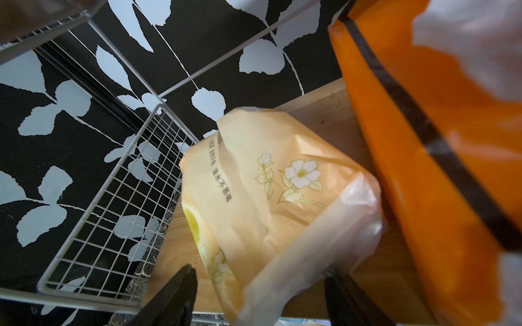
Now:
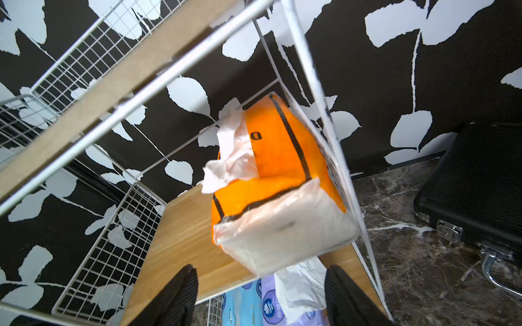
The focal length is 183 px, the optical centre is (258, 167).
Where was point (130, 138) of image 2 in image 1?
[150, 48]
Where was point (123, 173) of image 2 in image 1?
[142, 97]
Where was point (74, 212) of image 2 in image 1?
[91, 135]
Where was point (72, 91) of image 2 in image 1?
out of view
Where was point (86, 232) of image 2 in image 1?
[106, 160]
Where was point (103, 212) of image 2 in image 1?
[122, 140]
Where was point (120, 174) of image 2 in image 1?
[139, 98]
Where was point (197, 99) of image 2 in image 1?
out of view
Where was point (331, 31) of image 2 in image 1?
out of view
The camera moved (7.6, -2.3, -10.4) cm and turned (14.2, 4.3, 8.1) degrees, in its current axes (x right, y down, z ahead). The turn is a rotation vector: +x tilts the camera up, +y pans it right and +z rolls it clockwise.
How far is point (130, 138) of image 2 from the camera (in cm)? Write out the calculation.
Match in image 1: (150, 48)
Lens distortion: small, but non-square pixels can throw off triangulation
Depth ≈ 50.4 cm
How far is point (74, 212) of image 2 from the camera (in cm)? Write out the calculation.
Match in image 1: (91, 135)
Lens distortion: small
Without the rotation = (91, 135) rotated by (-14.2, -4.3, -8.1) degrees = (63, 207)
Parallax in x = 63 - 74 = -11 px
Pixels from centre = 63 - 258 = -195 px
Depth = (focal length * move right - pixels from centre * move ahead) / parallax = (183 * 7.6 - (-195) * (-10.4)) / (-11) = (1390.8 - 2028) / (-11) = -637.2 / (-11) = 57.9 cm
